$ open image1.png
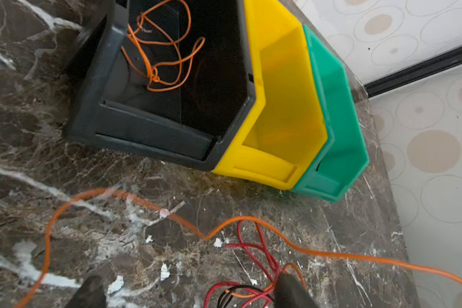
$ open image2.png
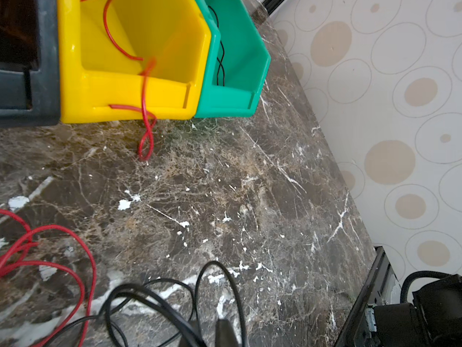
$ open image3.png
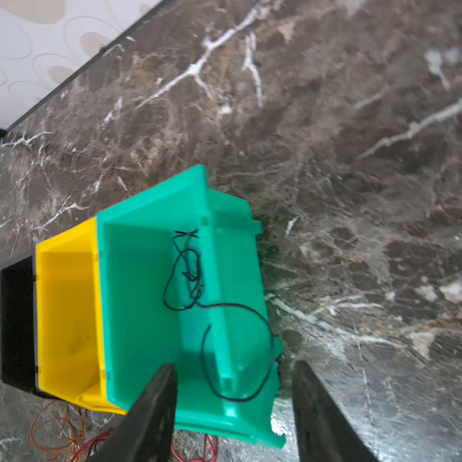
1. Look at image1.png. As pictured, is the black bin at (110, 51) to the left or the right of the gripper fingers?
left
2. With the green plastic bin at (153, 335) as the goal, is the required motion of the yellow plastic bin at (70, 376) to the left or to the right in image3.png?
right
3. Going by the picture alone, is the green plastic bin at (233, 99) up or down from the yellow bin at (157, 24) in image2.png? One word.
down
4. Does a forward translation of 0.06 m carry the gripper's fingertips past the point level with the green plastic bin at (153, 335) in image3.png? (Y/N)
N
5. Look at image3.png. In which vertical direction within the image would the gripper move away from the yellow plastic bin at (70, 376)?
up
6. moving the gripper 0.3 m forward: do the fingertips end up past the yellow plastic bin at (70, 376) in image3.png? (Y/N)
Y
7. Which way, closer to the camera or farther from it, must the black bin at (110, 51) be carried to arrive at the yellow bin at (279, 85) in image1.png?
farther
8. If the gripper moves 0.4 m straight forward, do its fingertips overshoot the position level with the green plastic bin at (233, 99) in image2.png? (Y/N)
Y
